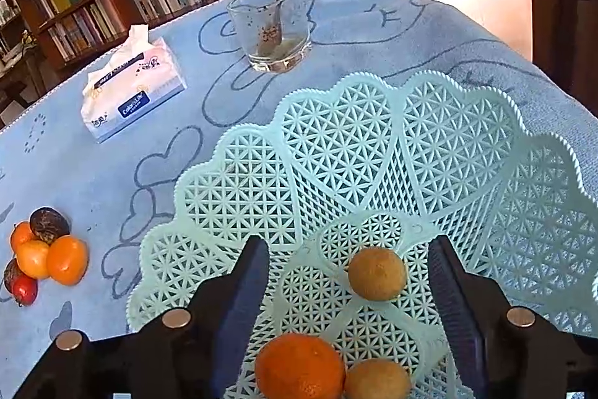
### Exceeds 0.5 inches in width: the small fruit at column 377, row 274?
yes

### Camera-to-small fruit at column 377, row 274 range in inches? Round it. Write numbers in words.
six inches

### What is the depth value of the basket at column 473, row 140 in inches? Round it. Write numbers in words.
seven inches

